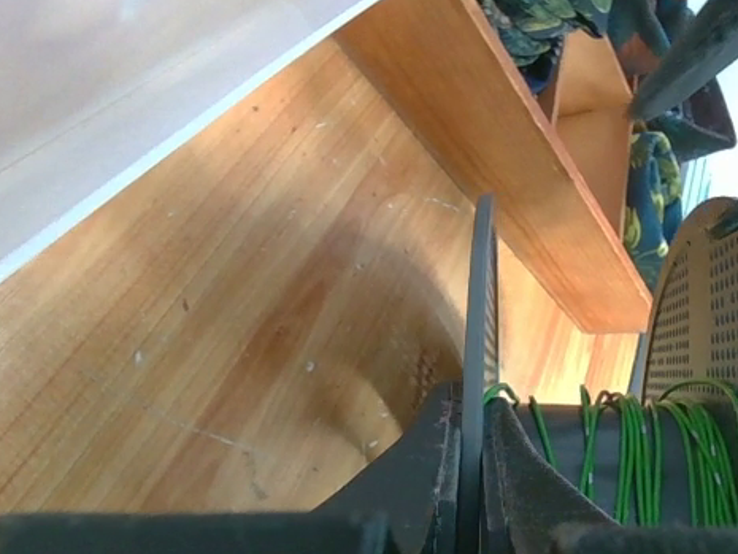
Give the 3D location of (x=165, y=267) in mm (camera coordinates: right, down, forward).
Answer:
(-47, -2, 172)

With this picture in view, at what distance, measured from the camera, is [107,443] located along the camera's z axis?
0.514ft

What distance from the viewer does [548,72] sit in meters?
0.259

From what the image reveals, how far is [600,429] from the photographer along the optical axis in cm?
16.7

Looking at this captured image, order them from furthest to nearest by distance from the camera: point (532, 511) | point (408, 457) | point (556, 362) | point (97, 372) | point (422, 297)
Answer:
point (556, 362) > point (422, 297) > point (97, 372) > point (408, 457) > point (532, 511)

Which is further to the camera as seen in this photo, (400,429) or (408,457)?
(400,429)

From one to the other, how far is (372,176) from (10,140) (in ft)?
0.385

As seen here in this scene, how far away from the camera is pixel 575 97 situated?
0.345m

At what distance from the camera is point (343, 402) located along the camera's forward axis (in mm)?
219

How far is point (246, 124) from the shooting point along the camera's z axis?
0.645ft

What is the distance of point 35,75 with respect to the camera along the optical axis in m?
0.151

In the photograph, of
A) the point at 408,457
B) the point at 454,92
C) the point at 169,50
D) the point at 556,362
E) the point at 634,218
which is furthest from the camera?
the point at 556,362

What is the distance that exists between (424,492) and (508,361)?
0.233 metres

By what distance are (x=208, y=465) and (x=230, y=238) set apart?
0.059 meters

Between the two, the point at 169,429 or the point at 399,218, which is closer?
the point at 169,429

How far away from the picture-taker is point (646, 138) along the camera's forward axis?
33.1 cm

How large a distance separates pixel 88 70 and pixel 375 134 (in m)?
0.105

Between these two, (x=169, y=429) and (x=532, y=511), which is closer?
(x=532, y=511)

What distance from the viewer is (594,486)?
160 millimetres

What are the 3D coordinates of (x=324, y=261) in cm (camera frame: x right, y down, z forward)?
(-1.3, -0.5, 21.7)

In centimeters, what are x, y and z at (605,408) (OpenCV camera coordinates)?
(6.2, 3.4, 17.1)

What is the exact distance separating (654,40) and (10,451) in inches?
11.67

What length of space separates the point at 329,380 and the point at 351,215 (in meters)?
0.055
